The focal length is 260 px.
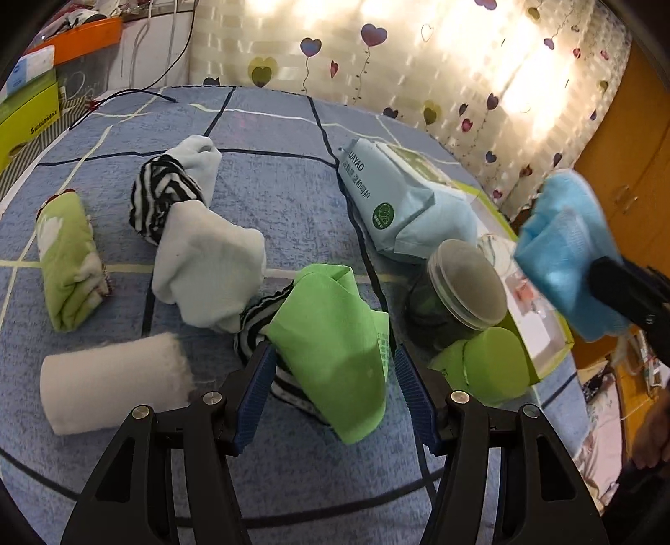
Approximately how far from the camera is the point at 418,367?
0.310 feet

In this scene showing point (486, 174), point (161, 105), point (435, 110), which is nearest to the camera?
point (161, 105)

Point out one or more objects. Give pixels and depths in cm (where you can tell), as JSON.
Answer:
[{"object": "lidded jar", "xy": [465, 289], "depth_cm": 15.0}, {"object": "blue bedspread", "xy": [272, 201], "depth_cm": 21.9}, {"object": "mask", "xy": [561, 251]}, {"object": "white roll", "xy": [112, 382]}, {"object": "green-and-white rolled towel", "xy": [69, 268]}, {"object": "black-and-white striped sock", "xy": [255, 327], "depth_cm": 13.9}]

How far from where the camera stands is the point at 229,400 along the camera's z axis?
7.4 centimetres

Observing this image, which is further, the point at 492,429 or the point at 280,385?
the point at 280,385

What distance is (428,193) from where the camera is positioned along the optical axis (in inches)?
7.30

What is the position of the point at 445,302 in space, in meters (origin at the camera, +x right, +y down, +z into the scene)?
(0.069, 0.013, 0.147)

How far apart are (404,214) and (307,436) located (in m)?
0.173

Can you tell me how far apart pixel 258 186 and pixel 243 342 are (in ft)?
0.503

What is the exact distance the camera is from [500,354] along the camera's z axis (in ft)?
0.412

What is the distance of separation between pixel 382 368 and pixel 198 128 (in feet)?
1.127

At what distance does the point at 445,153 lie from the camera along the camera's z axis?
0.500 m

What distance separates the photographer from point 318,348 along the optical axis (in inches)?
4.70

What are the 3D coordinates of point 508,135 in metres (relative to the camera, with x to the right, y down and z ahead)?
(0.632, -0.525, 0.653)

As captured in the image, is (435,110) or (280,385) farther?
(435,110)

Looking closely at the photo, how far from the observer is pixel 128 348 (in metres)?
0.092

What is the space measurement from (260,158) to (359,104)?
1.598 feet

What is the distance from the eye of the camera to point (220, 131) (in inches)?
10.51
